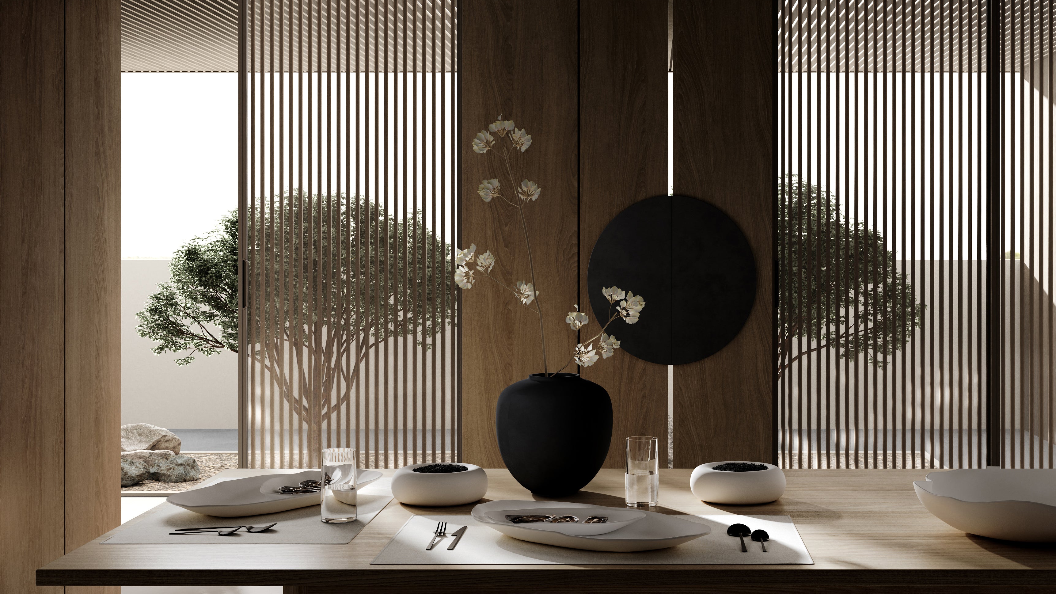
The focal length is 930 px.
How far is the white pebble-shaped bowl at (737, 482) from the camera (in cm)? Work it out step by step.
Edges: (689, 482), (785, 482)
Real size ≈ 19.6 cm
Apparent size = 785 − 689 = 96 px
Distance from the camera = focal length × real size / apparent size = 930 × 19.6 / 96 = 189.9 cm
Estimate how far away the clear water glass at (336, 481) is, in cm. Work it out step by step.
Edges: (339, 447), (338, 523)
Real size ≈ 14.1 cm
Apparent size = √((339 − 338)² + (523 − 447)²) = 76 px
Distance from the camera = focal length × real size / apparent size = 930 × 14.1 / 76 = 172.5 cm
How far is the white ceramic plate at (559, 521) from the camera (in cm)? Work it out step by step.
Edges: (475, 509), (642, 518)
Real size ≈ 30.4 cm
Apparent size = √((642 − 475)² + (518 − 509)²) = 167 px
Distance from the camera = focal length × real size / apparent size = 930 × 30.4 / 167 = 169.3 cm
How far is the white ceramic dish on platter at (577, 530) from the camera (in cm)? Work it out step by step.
Edges: (471, 511), (705, 535)
Real size ≈ 39.4 cm
Apparent size = √((705 − 471)² + (535 − 511)²) = 235 px
Distance from the camera = focal length × real size / apparent size = 930 × 39.4 / 235 = 155.9 cm
